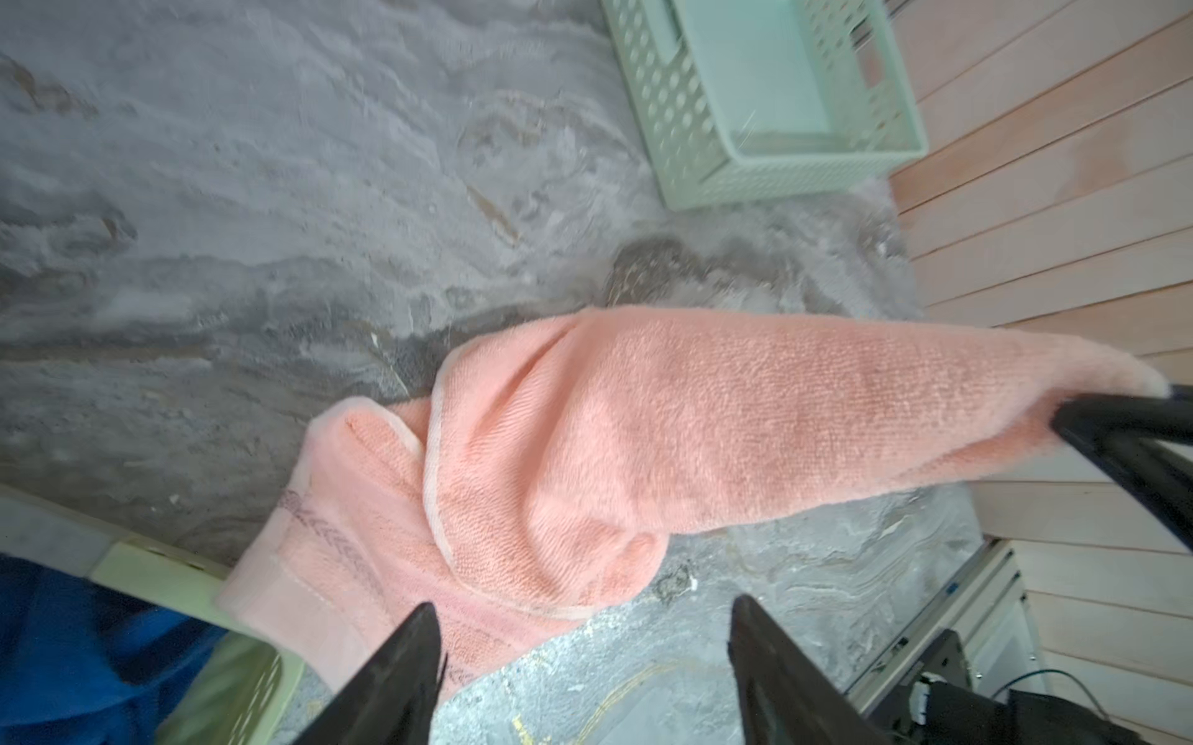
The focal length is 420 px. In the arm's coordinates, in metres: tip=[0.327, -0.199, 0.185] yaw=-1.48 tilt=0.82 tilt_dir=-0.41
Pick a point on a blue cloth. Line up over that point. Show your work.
Blue cloth: pixel (101, 658)
Where the gripper would land: (451, 548)
Gap right in the image ≈ -0.118 m
Gap up in the image ≈ -0.022 m
Image right, in the arm's axes = (cos(yaw), sin(yaw)) = (cos(-1.48), sin(-1.48)) = (0.091, -0.996)
Image up, in the arm's axes = (-sin(yaw), cos(yaw)) = (0.996, 0.091)
Move = gap right * image right + gap up * image up = -0.118 * (0.091, -0.996) + (-0.022) * (0.996, 0.091) = (-0.033, 0.116) m
New position = tip + move = (0.327, -0.199) + (-0.033, 0.116) = (0.294, -0.083) m
Length of the move = sqrt((-0.033)^2 + 0.116^2) = 0.121 m
Lined up already (within 0.02 m)? 0.121 >= 0.02, so no
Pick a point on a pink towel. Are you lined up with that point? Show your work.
Pink towel: pixel (603, 430)
Where the gripper would land: (451, 548)
Gap right in the image ≈ 0.061 m
Gap up in the image ≈ 0.056 m
Image right, in the arm's axes = (cos(yaw), sin(yaw)) = (cos(-1.48), sin(-1.48)) = (0.091, -0.996)
Image up, in the arm's axes = (-sin(yaw), cos(yaw)) = (0.996, 0.091)
Move = gap right * image right + gap up * image up = 0.061 * (0.091, -0.996) + 0.056 * (0.996, 0.091) = (0.061, -0.056) m
New position = tip + move = (0.327, -0.199) + (0.061, -0.056) = (0.388, -0.255) m
Length of the move = sqrt(0.061^2 + (-0.056)^2) = 0.083 m
Lined up (within 0.02 m)? 0.083 >= 0.02, so no
